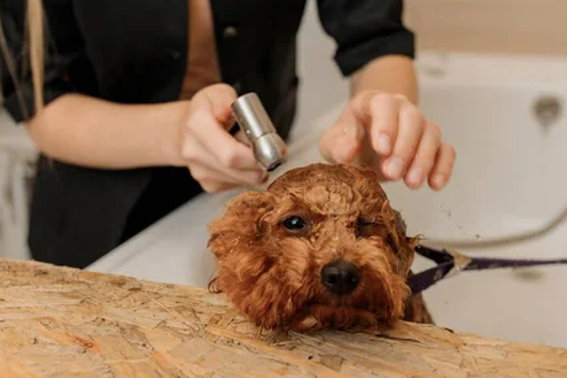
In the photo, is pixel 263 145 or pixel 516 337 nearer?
pixel 263 145

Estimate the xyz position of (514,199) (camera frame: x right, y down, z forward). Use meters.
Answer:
(0.36, 0.02, 1.19)

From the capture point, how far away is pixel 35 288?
52 centimetres

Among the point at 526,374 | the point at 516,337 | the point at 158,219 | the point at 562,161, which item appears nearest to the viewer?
the point at 526,374

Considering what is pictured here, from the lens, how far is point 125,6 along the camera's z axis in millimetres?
738

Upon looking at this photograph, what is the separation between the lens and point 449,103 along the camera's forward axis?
3.84 feet

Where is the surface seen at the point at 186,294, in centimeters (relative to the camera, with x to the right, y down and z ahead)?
(-7, 7, 52)

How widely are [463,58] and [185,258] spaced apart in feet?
3.12

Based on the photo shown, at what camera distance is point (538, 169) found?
1279 millimetres

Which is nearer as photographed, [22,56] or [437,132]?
[437,132]

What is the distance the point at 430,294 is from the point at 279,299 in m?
0.23

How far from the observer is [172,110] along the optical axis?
67 cm

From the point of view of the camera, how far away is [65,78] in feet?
2.62

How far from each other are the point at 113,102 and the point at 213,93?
0.24 metres

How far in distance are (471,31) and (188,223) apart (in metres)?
1.02

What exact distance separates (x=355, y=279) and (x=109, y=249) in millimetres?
467

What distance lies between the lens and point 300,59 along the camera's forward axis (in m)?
1.43

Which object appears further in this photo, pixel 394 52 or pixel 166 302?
pixel 394 52

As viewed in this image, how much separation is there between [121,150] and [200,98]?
0.19 meters

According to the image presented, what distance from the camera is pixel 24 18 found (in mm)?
751

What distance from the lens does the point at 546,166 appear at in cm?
129

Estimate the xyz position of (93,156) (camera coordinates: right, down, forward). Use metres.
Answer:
(-0.20, -0.03, 0.77)

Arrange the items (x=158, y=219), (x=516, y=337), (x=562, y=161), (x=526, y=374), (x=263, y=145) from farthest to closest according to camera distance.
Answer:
(x=562, y=161)
(x=158, y=219)
(x=516, y=337)
(x=263, y=145)
(x=526, y=374)
